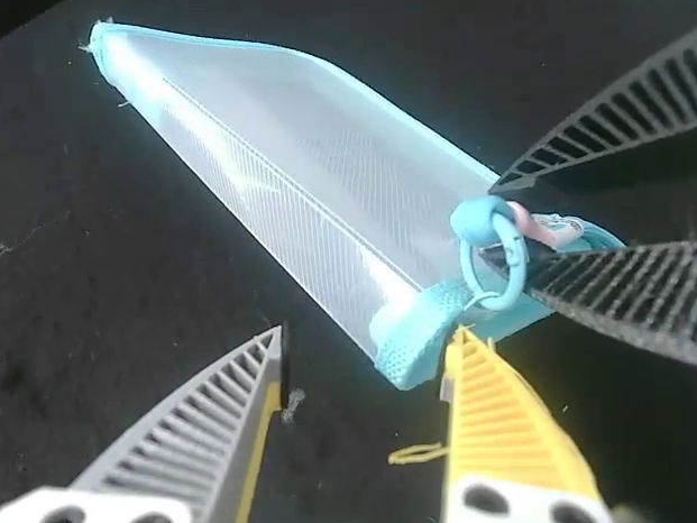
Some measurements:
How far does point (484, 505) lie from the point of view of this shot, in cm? 7.8 cm
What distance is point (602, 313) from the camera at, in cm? 13.4 cm
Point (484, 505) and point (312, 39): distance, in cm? 40.9 cm
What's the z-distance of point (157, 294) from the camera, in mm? 352 mm
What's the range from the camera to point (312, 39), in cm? 41.9 cm
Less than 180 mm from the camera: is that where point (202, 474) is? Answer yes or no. yes
